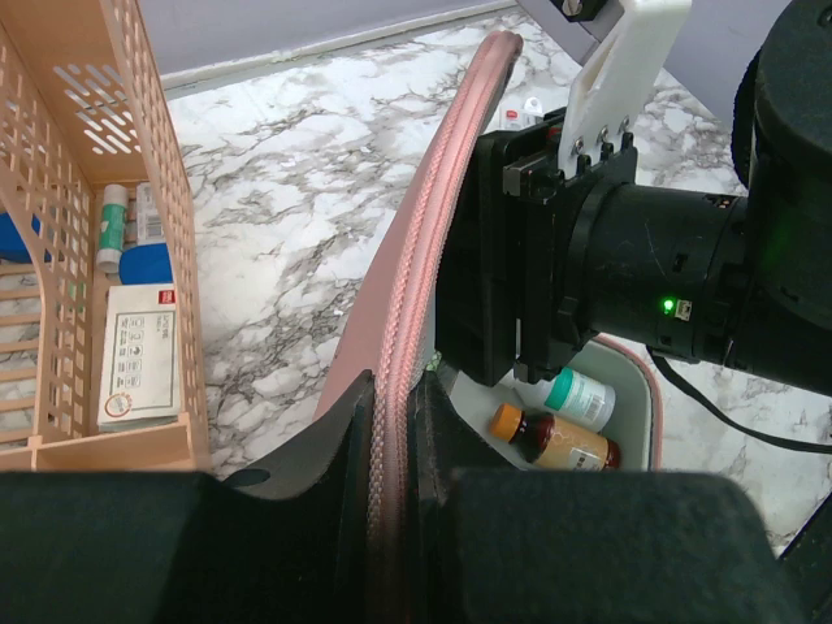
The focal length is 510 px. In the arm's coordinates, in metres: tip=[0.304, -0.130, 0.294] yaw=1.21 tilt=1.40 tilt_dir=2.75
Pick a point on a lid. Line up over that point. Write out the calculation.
Lid: pixel (507, 419)
Where the gripper would land: (396, 382)
Gap right in the image ≈ 0.126 m
Gap up in the image ≈ 0.076 m (measured in the arm's xy plane; from this camera angle, the point appears below the landing spot)
Image right, in the arm's axes = (cos(yaw), sin(yaw)) = (cos(1.21), sin(1.21)) = (0.353, 0.936)
Image up, in the arm's axes = (-sin(yaw), cos(yaw)) = (-0.936, 0.353)
Move = gap right × image right + gap up × image up = 0.126 × (0.353, 0.936) + 0.076 × (-0.936, 0.353) = (-0.027, 0.145) m
Goal = tip + move = (0.304, -0.130) + (-0.027, 0.145) = (0.277, 0.015) m
Length of the move = √((-0.027)² + 0.145²) = 0.147 m
Lined up already (within 0.02 m)? 0.147 ≥ 0.02, so no
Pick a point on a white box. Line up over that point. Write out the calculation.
White box: pixel (139, 373)
Where the gripper would land: (396, 382)
Gap right in the image ≈ -0.152 m
Gap up in the image ≈ 0.089 m
Image right, in the arm's axes = (cos(yaw), sin(yaw)) = (cos(1.21), sin(1.21)) = (0.353, 0.936)
Image up, in the arm's axes = (-sin(yaw), cos(yaw)) = (-0.936, 0.353)
Move = gap right × image right + gap up × image up = -0.152 × (0.353, 0.936) + 0.089 × (-0.936, 0.353) = (-0.137, -0.111) m
Goal = tip + move = (0.304, -0.130) + (-0.137, -0.111) = (0.167, -0.241) m
Length of the move = √((-0.137)² + (-0.111)²) = 0.176 m
Lined up already (within 0.02 m)? 0.176 ≥ 0.02, so no
